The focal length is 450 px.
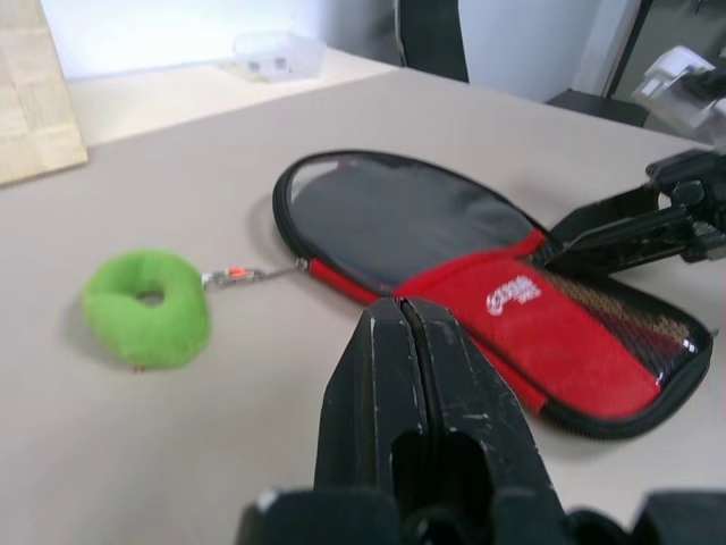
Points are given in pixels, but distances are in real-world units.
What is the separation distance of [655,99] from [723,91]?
2.7 centimetres

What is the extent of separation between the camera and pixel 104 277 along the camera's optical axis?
0.691 feet

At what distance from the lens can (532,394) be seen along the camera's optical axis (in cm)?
19.0

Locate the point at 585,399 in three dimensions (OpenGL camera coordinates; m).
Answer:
(0.095, -0.053, -0.189)

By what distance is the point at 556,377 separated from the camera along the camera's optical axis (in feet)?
0.65

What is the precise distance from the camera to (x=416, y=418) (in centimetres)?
6.0

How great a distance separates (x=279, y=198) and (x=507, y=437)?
0.26 metres

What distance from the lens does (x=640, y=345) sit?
0.22 m

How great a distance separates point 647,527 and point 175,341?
0.18m

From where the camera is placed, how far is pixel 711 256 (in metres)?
0.23

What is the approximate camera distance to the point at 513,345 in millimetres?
208

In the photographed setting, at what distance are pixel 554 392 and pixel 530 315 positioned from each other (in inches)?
1.82

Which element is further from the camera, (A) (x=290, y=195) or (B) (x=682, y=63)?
(A) (x=290, y=195)

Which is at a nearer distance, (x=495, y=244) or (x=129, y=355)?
(x=129, y=355)

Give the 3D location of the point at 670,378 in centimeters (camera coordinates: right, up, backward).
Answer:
(14.3, -4.9, -20.5)

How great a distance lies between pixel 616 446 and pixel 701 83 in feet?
0.58

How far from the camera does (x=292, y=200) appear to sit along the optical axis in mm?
303

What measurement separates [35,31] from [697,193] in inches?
17.22

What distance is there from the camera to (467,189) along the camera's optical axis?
0.34m

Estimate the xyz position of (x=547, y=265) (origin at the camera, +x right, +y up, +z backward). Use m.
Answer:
(0.110, 0.005, -0.266)

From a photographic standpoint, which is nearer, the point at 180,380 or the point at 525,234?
the point at 180,380
